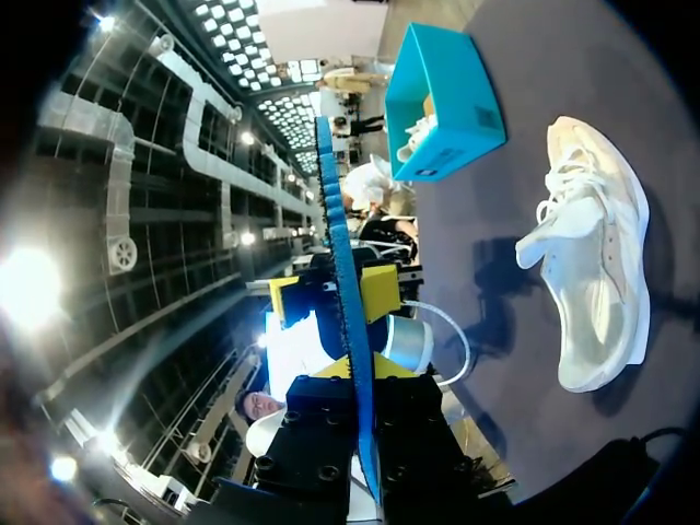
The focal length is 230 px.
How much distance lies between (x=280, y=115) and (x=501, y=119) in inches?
327.27

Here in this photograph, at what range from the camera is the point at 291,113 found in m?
6.11

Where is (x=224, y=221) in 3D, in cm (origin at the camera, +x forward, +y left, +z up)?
(578.7, 415.3, 140.3)

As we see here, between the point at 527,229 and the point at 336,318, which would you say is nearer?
the point at 336,318

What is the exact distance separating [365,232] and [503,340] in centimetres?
140.2

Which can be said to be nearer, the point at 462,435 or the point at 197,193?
the point at 462,435

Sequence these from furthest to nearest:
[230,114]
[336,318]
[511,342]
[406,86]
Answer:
[230,114]
[406,86]
[511,342]
[336,318]

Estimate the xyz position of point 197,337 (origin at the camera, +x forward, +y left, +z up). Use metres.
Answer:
(4.449, 4.202, -1.712)

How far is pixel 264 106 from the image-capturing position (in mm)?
5828

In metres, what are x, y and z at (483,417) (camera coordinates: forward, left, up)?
(0.415, -0.285, -0.357)

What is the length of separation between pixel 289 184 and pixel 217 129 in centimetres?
326.4

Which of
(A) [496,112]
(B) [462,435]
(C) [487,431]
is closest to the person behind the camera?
(A) [496,112]

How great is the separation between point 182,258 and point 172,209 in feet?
3.96

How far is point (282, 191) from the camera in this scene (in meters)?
7.34

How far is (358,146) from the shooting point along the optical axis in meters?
5.92

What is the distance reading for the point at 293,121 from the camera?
20.979 feet

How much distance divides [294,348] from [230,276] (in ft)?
18.07

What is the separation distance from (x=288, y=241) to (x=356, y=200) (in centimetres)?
598.9

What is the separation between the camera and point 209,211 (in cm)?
513.4

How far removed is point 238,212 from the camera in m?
6.47

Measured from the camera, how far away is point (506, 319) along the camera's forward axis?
0.37 meters

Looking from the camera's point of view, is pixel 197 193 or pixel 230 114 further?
pixel 230 114

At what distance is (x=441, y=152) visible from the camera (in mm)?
399
